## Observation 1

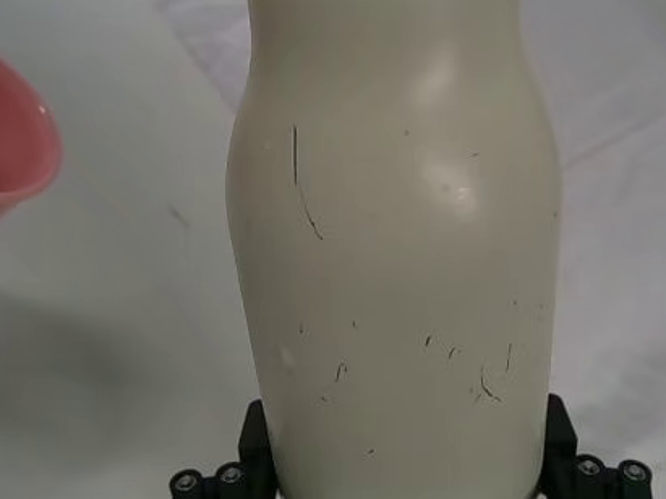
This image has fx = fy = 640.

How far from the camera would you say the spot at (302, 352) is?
12.4 cm
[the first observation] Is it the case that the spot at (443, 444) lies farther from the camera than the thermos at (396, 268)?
yes
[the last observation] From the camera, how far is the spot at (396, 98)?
10.0 cm
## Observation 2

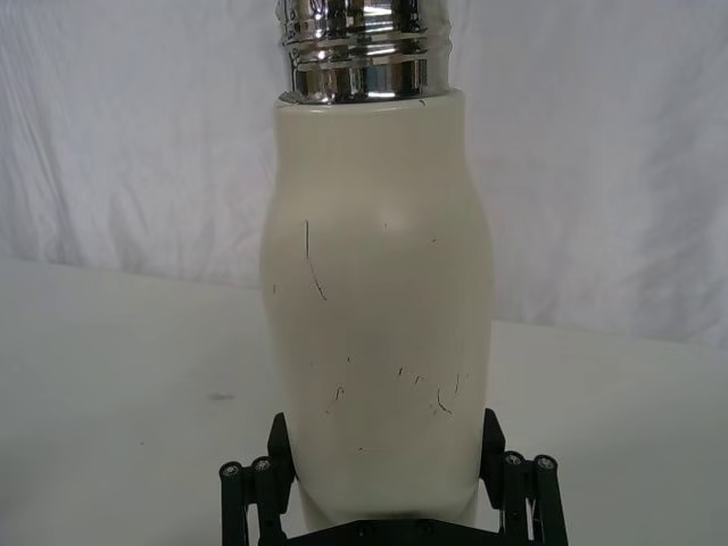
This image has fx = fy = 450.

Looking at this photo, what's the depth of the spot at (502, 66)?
37.6 cm
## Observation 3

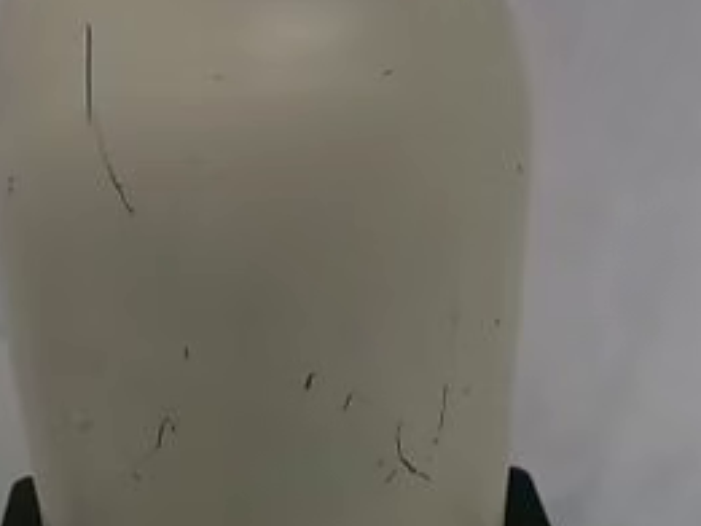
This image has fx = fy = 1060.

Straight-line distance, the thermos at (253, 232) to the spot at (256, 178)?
0.6 cm
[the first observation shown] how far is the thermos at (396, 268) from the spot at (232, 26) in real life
52.5 cm
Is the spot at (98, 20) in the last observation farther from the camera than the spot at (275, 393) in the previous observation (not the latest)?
no
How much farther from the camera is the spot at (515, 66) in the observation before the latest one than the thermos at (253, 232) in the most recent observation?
26.8 cm
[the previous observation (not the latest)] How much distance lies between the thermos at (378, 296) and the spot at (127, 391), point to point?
30.5 cm
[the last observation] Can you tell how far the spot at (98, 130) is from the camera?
10.3 cm
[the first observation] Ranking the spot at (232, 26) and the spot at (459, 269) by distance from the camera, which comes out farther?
the spot at (232, 26)
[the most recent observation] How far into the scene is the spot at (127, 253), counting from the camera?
10.8 cm
